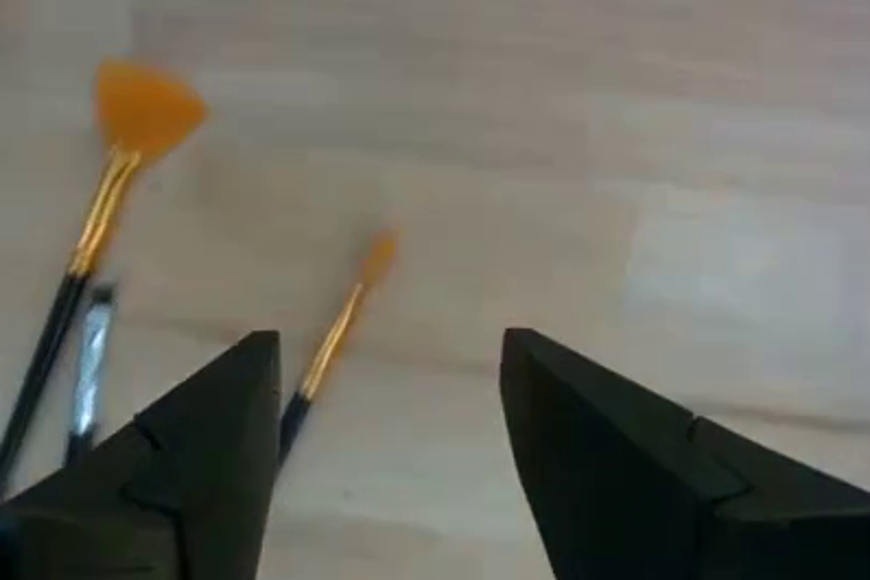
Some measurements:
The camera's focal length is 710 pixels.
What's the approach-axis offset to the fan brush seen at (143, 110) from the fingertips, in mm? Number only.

62

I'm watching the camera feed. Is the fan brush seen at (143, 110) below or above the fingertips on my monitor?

above

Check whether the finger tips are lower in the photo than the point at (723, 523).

no

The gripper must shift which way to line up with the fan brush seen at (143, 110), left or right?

left

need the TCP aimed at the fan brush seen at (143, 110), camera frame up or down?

up

